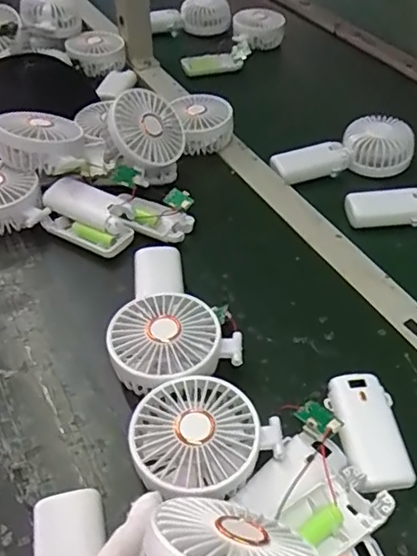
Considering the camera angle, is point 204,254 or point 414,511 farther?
point 204,254

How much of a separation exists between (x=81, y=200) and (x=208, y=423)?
309 millimetres

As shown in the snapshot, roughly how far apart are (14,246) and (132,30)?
0.489m

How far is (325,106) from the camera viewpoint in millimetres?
1019

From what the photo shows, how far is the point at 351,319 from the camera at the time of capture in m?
0.488

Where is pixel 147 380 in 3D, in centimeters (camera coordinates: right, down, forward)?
(-4.5, 7.5, 39.4)

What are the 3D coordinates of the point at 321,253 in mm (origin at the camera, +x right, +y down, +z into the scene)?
(118, -26, 557)

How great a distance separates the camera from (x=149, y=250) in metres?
0.537

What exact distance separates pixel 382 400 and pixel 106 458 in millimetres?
217

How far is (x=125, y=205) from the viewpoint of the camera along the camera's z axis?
574 millimetres

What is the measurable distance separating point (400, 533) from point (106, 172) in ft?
1.508

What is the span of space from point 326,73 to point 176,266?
65.6 centimetres

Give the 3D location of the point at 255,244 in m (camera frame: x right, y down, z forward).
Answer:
(0.050, -0.036, 0.567)

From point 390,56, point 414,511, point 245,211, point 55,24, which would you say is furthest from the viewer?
point 390,56

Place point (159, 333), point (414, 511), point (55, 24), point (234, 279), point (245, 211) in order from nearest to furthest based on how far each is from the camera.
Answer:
point (414, 511), point (159, 333), point (234, 279), point (245, 211), point (55, 24)

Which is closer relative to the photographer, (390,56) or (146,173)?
(146,173)

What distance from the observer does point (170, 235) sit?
557mm

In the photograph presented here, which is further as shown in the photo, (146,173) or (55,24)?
(55,24)

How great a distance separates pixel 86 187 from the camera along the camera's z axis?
57.9 cm

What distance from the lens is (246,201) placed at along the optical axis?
2.035 feet

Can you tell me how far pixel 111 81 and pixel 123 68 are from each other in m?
0.054

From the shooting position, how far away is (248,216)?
0.598 metres

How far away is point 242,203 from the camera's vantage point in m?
0.617
